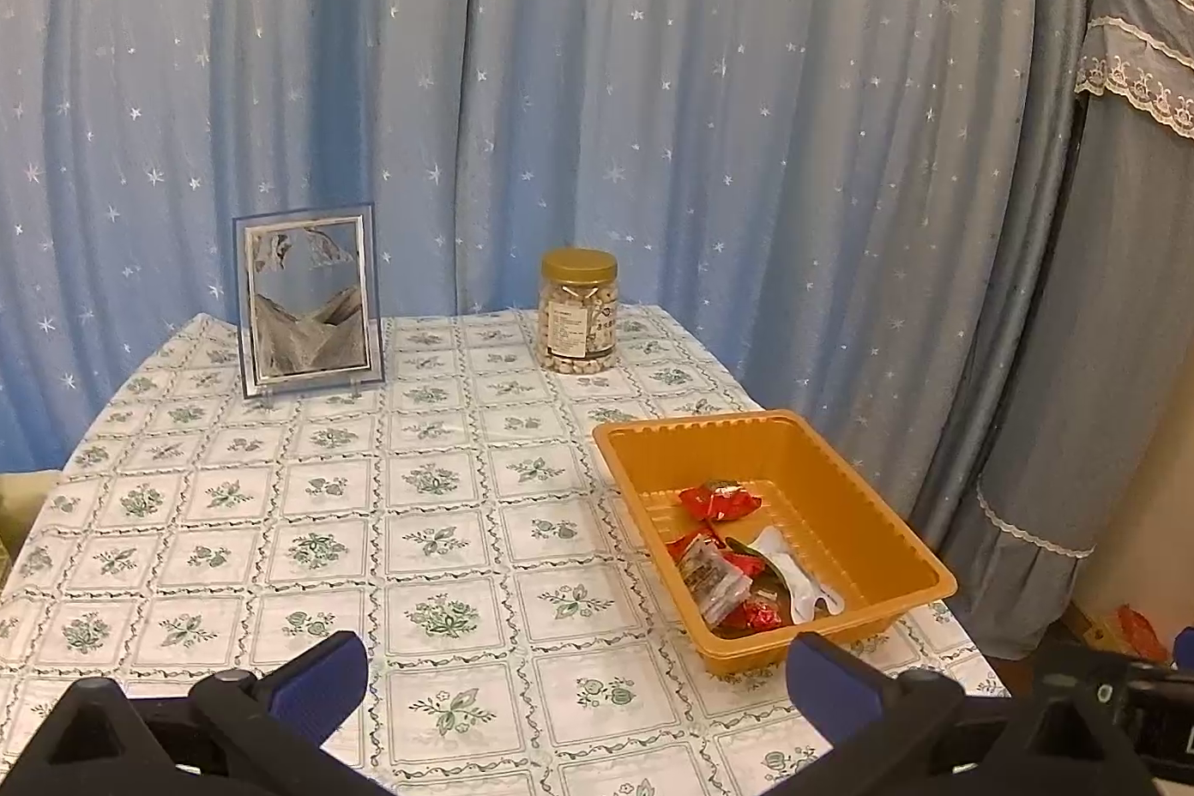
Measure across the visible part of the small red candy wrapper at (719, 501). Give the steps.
True span ≈ 7.2 cm
Endpoints: (681, 501), (761, 501)
Span in the image = 761 - 681 = 80 px
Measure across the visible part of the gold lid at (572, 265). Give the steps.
True span ≈ 9.1 cm
Endpoints: (541, 263), (617, 268)
Span in the image = √((617 - 541)² + (268 - 263)²) = 76 px
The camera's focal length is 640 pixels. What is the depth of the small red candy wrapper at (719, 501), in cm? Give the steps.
Depth = focal length × true span / span in the image = 640 × 7.2 / 80 = 57.6 cm
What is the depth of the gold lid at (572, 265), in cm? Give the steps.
Depth = focal length × true span / span in the image = 640 × 9.1 / 76 = 76.6 cm
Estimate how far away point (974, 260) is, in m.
1.118
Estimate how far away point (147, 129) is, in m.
0.686
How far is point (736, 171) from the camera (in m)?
1.004
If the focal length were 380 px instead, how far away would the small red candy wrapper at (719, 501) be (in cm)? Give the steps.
Depth = focal length × true span / span in the image = 380 × 7.2 / 80 = 34.2 cm
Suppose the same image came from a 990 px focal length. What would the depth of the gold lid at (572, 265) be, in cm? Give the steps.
Depth = focal length × true span / span in the image = 990 × 9.1 / 76 = 118.5 cm
